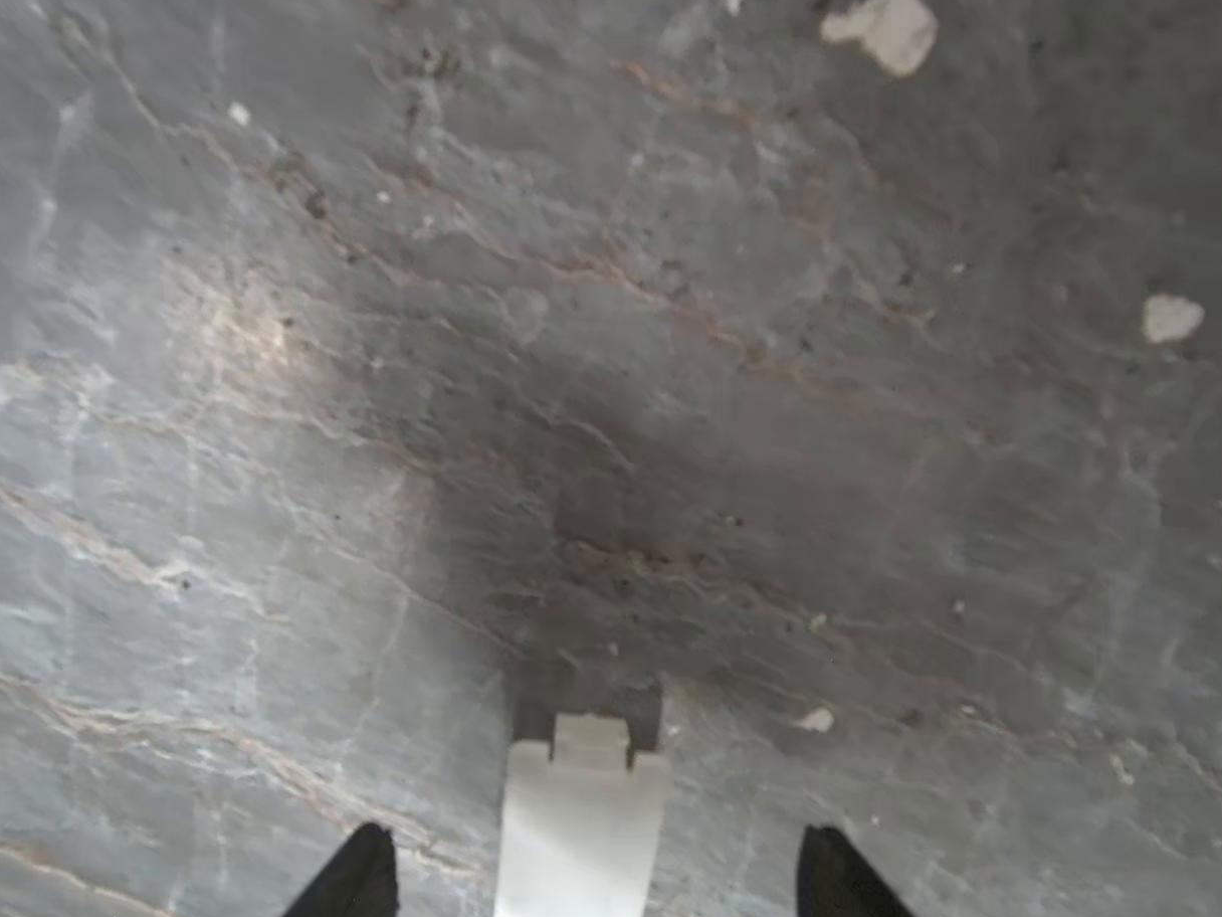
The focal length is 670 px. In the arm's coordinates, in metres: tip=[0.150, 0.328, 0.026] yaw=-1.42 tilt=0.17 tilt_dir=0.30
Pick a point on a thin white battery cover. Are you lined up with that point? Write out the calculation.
Thin white battery cover: at (575, 890)
Spot straight below the gripper: (593, 812)
Gap right in the image ≈ -0.003 m
Gap up in the image ≈ -0.014 m
Image right, in the arm's axes = (cos(yaw), sin(yaw)) = (cos(-1.42), sin(-1.42)) = (0.150, -0.989)
Image up, in the arm's axes = (-sin(yaw), cos(yaw)) = (0.989, 0.150)
Move = gap right × image right + gap up × image up = -0.003 × (0.150, -0.989) + (-0.014) × (0.989, 0.150) = (-0.014, 0.001) m
New position = tip + move = (0.150, 0.328) + (-0.014, 0.001) = (0.136, 0.329) m
Distance to move = √((-0.014)² + 0.001²) = 0.014 m
Lined up (within 0.02 m)? 0.014 < 0.02, so yes
